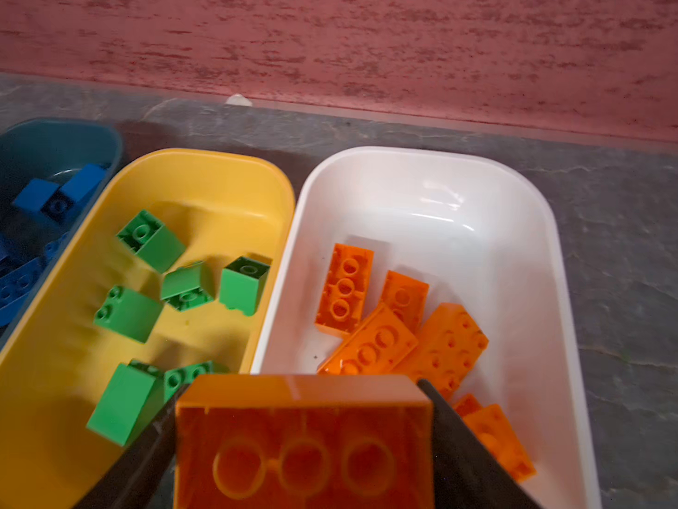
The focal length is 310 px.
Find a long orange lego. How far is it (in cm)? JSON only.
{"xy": [339, 313], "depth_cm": 23.3}
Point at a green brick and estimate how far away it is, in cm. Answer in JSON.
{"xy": [144, 236], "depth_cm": 26.7}
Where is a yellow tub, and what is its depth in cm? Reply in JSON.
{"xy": [29, 459], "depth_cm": 20.4}
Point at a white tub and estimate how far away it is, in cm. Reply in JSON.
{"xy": [450, 216], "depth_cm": 26.4}
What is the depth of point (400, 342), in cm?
20.5
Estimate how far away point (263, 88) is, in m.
0.407
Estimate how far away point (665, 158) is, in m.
0.277
